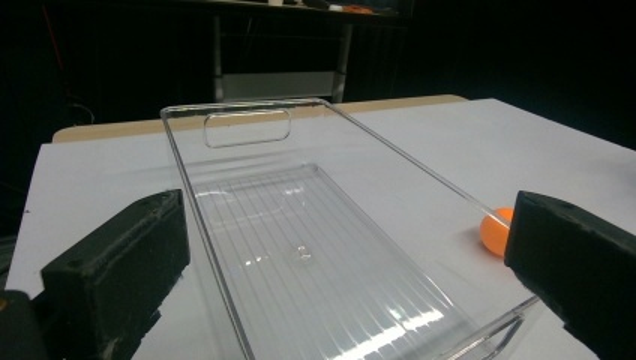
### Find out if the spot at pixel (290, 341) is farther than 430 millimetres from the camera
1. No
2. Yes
1.

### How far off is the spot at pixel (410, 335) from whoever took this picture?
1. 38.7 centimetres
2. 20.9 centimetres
2.

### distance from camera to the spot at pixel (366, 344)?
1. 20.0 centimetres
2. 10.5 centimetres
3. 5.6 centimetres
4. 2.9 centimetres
1.

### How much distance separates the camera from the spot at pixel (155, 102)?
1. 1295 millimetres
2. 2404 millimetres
1.

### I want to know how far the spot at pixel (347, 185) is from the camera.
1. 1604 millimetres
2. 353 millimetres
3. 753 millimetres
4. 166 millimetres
2.

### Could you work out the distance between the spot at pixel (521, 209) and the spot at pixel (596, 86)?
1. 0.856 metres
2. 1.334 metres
1.

